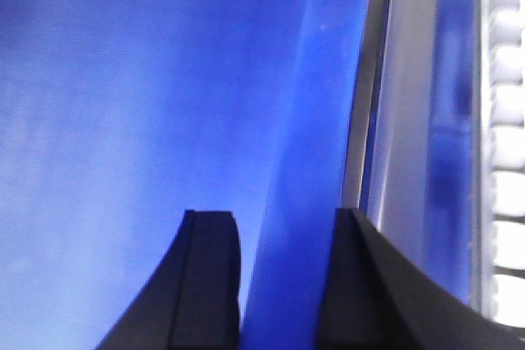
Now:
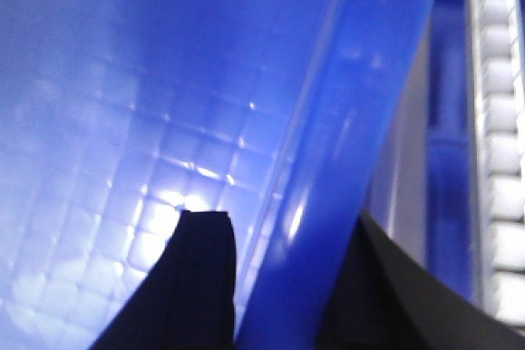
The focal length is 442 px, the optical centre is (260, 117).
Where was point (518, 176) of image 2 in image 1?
[523, 171]
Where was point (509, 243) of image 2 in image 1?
[510, 242]
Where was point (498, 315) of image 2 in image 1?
[496, 317]
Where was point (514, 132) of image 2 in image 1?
[521, 125]
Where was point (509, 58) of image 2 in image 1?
[518, 44]
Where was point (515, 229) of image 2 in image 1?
[518, 228]
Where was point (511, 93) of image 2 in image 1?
[520, 83]
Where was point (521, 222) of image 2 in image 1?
out of view
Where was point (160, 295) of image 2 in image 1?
on the gripper
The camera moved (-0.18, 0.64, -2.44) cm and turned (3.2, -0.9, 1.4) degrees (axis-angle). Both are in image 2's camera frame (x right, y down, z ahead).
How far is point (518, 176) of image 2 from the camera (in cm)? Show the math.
In image 1: (523, 171)
Lens distortion: small
Without the rotation = (523, 171) rotated by (-3.2, 0.9, -1.4) degrees = (536, 190)
Parallax in x = 536 - 518 = 18 px
Pixels from centre = 536 - 260 = 276 px
Depth = (focal length * move right - pixels from centre * move ahead) / parallax = (442 * (-0.18) - 276 * (-2.44)) / 18 = (-79.56 - (-673.44)) / 18 = 593.88 / 18 = 33.0 cm
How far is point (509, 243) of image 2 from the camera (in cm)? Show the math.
In image 1: (510, 242)
Lens distortion: small
Without the rotation = (510, 242) rotated by (-3.2, 0.9, -1.4) degrees = (527, 264)
Parallax in y = 264 - 243 = 21 px
Pixels from centre = 264 - 117 = 147 px
Depth = (focal length * move down - pixels from centre * move ahead) / parallax = (442 * 0.64 - 147 * (-2.44)) / 21 = (282.88 - (-358.68)) / 21 = 641.56 / 21 = 30.6 cm
